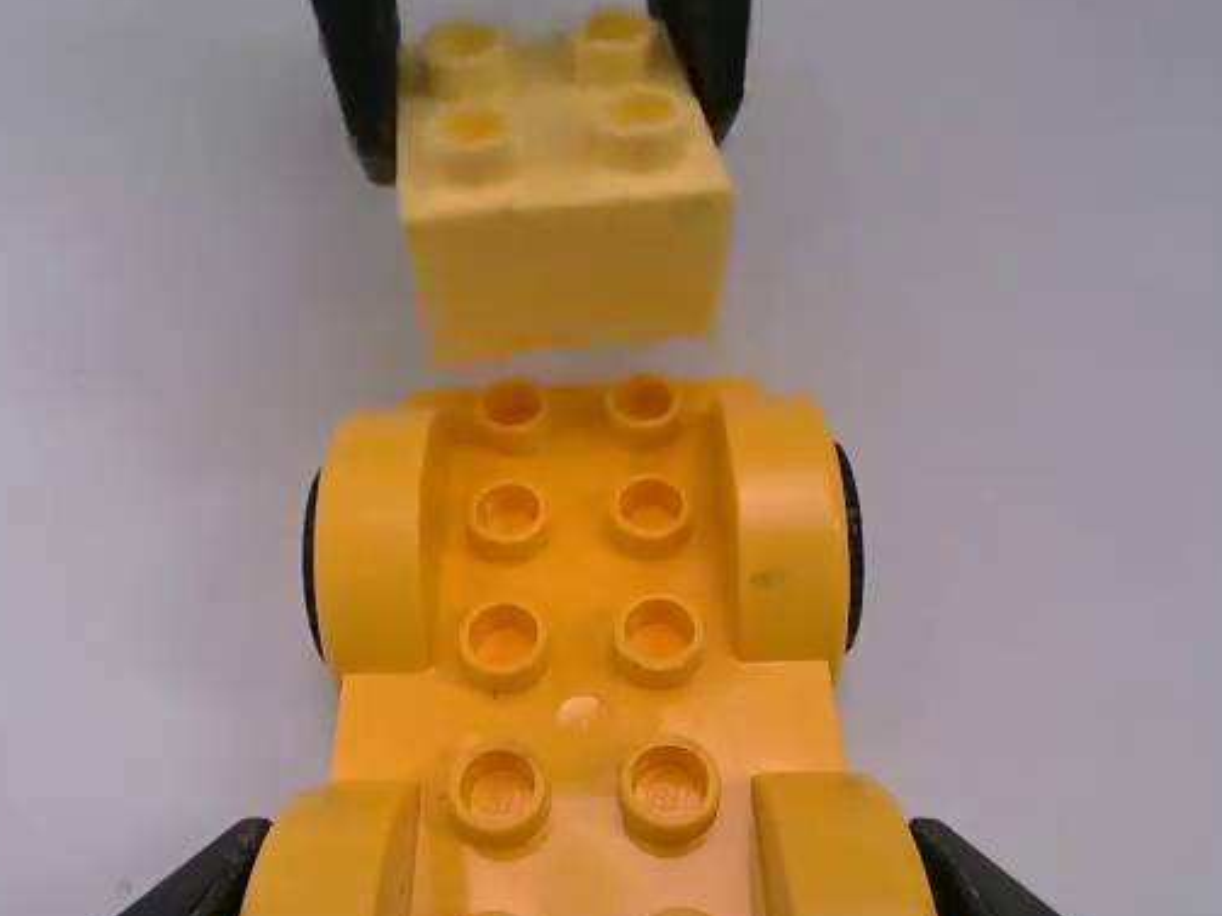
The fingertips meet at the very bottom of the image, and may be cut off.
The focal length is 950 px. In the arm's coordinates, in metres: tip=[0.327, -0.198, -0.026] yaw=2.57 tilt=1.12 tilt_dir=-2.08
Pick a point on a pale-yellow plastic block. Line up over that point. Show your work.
Pale-yellow plastic block: at (564, 183)
Where the gripper would land: (577, 878)
Error right in the image ~ 0.005 m
Error up in the image ~ 0.051 m
Image right, in the arm's axes = (cos(yaw), sin(yaw)) = (cos(2.57), sin(2.57)) = (-0.841, 0.541)
Image up, in the arm's axes = (-sin(yaw), cos(yaw)) = (-0.541, -0.841)
Move = error right * image right + error up * image up = 0.005 * (-0.841, 0.541) + 0.051 * (-0.541, -0.841) = (-0.032, -0.040) m
New position = tip + move = (0.327, -0.198) + (-0.032, -0.040) = (0.295, -0.238) m
Distance to move = sqrt((-0.032)**2 + (-0.040)**2) = 0.051 m
Lined up before moving (within 0.02 m)? 0.051 >= 0.02, so no
